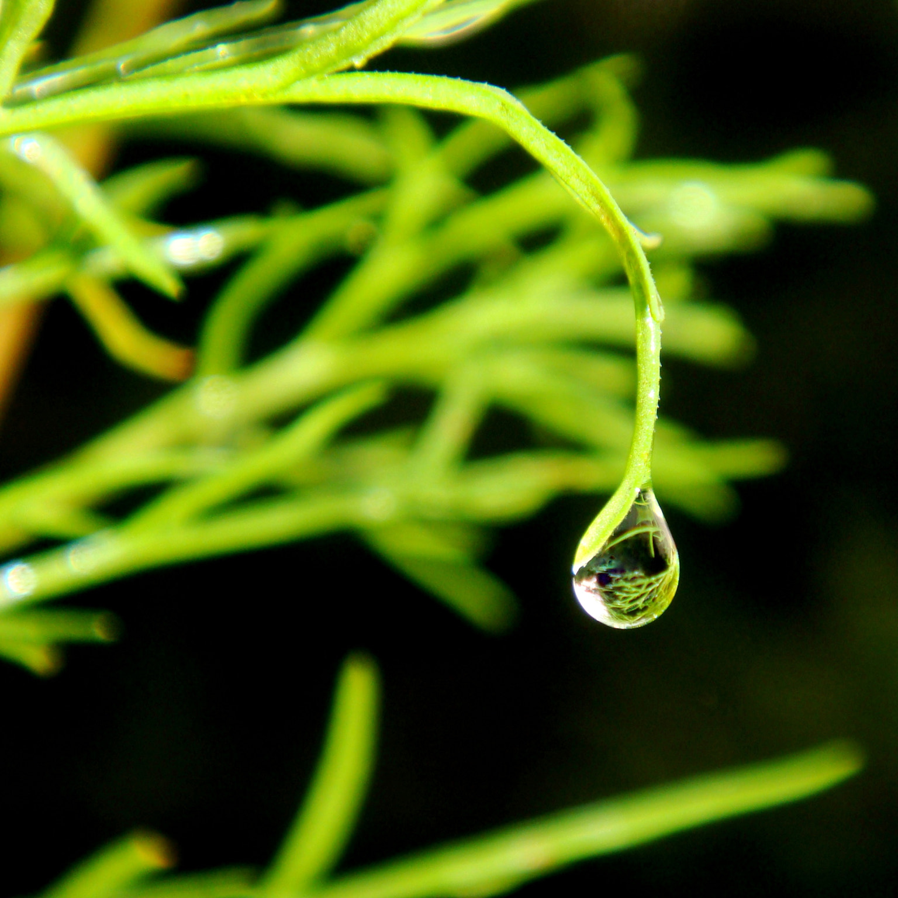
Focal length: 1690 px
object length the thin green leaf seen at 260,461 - 1.0 cm
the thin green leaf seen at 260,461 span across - 0.1 cm
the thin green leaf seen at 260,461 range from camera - 5.7 cm
